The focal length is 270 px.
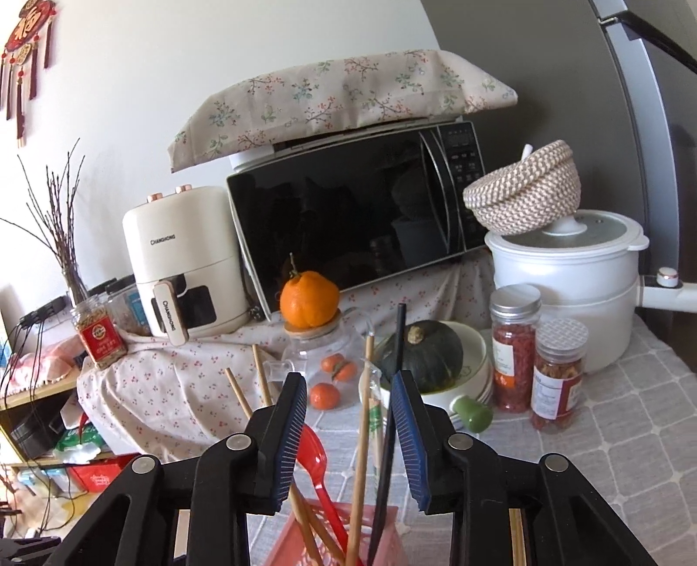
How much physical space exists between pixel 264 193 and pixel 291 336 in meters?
0.225

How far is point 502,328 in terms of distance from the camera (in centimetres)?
30.3

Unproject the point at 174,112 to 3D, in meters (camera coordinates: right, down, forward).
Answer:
(-0.456, -0.472, 0.642)

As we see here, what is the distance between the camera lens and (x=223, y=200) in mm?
578

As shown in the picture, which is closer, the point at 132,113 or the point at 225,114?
the point at 225,114

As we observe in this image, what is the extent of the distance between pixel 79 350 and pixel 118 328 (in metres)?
0.176

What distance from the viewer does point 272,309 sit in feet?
1.711

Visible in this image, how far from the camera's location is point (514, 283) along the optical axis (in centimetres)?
35.2

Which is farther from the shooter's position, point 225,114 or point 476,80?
point 476,80

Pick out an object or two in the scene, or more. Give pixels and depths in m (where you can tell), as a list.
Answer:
- wooden chopstick (364,418)
- red spoon (315,453)
- microwave (357,218): 0.522 m
- black chopstick (399,340)
- white pot (566,279): 0.292 m
- holder (392,536): 0.155 m

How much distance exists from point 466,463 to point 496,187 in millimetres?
348

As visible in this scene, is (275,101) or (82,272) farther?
(82,272)

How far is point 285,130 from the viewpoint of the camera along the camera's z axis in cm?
42.2

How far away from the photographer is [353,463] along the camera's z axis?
33.0cm

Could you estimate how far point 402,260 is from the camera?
1.839 ft

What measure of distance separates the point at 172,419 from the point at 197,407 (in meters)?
0.066

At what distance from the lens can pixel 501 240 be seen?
0.383m

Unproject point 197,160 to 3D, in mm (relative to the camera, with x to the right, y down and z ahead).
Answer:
(-215, -188, 387)
